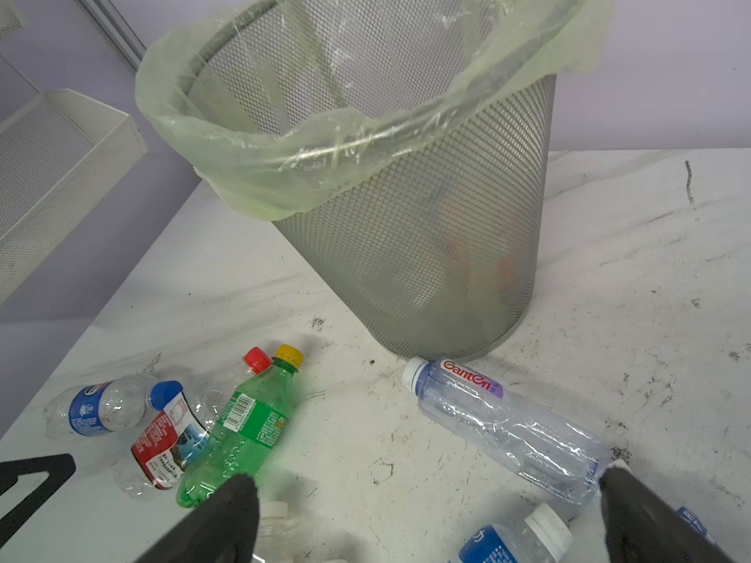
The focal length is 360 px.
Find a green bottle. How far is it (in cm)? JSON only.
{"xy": [248, 431], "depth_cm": 35.2}
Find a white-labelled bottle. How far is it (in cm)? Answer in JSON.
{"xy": [544, 446], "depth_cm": 28.6}
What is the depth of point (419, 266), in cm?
24.5
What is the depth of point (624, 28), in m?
0.41
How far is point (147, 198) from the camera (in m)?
0.67
